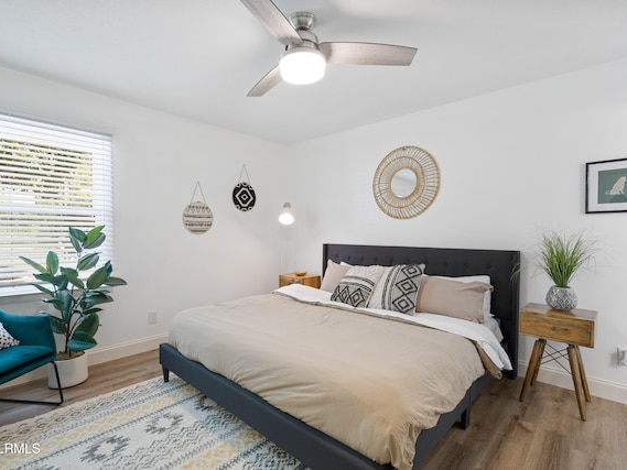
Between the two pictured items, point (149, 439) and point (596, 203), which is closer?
point (149, 439)

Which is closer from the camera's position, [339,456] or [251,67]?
[339,456]

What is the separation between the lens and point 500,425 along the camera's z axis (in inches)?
83.9

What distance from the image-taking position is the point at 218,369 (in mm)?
2027

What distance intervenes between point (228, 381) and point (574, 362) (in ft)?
7.93

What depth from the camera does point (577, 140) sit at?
8.55ft

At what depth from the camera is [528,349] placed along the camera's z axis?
9.30 ft

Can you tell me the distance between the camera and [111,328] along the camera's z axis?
3111 mm

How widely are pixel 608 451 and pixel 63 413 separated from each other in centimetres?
347

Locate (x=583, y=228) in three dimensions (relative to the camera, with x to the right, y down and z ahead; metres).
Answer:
(2.15, -0.05, 2.59)

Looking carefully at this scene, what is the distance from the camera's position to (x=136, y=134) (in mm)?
3273

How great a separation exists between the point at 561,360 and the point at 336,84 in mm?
3010

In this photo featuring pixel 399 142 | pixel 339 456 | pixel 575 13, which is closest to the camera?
pixel 339 456

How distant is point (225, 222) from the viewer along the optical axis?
4060 mm

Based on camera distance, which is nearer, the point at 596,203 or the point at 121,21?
the point at 121,21

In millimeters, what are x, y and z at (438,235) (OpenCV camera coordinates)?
(1294, 0, 3345)

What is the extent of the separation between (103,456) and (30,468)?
0.34 m

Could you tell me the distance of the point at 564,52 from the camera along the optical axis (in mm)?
2321

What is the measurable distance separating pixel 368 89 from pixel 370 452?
274cm

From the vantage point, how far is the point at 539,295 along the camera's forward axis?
9.13ft

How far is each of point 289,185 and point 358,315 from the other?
2.72 metres

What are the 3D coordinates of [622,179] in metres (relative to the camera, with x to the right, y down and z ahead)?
(2.30, -0.41, 2.44)

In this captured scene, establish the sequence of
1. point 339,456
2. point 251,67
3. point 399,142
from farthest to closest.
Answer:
point 399,142, point 251,67, point 339,456
